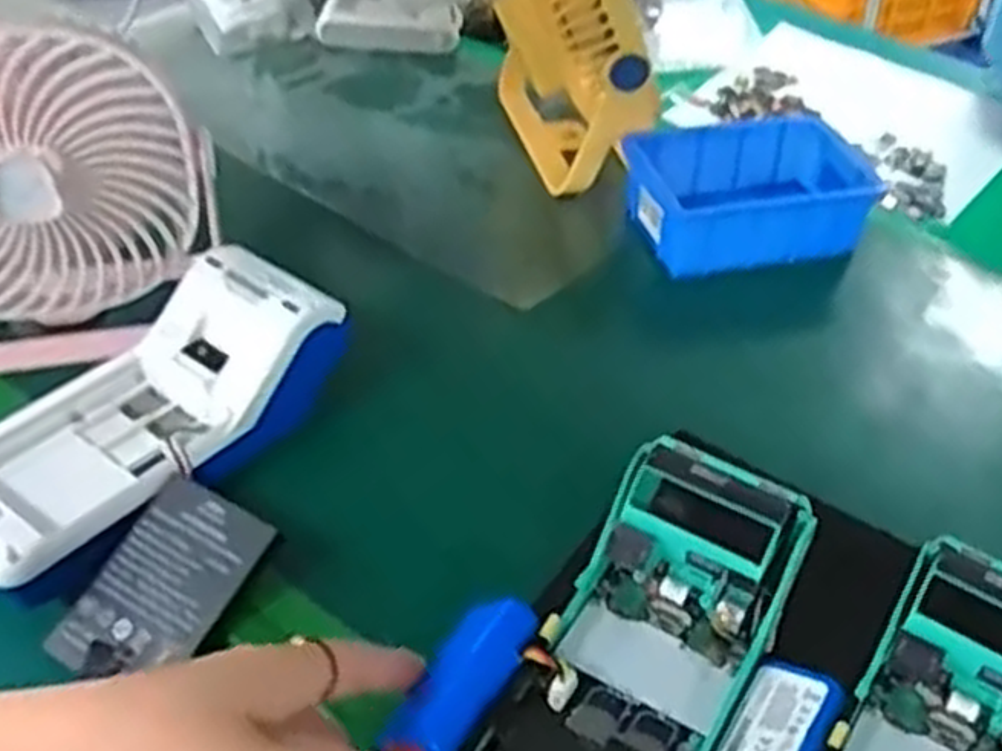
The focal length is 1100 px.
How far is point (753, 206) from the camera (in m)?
0.69
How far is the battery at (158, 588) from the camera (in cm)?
45.5
